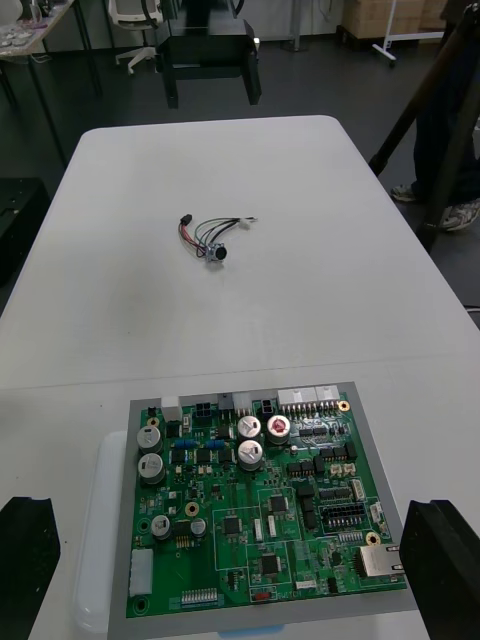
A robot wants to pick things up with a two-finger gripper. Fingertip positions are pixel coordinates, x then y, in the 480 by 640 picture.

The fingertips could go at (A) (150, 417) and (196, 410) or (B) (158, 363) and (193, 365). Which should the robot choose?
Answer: A

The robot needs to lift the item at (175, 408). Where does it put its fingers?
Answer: [[154, 412], [193, 413]]

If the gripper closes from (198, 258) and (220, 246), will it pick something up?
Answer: Yes

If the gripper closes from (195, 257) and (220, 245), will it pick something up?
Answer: Yes

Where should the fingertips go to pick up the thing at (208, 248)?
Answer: [[192, 254], [238, 253]]

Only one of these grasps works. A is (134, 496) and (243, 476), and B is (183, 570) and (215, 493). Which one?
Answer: B

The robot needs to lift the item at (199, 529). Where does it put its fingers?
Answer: [[121, 541], [237, 517]]

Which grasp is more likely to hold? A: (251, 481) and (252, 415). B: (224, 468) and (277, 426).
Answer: A

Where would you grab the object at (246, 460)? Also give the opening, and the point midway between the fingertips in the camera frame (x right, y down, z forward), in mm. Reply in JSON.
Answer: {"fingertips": [[241, 495], [252, 403]], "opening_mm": 73, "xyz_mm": [10, 94, 295]}

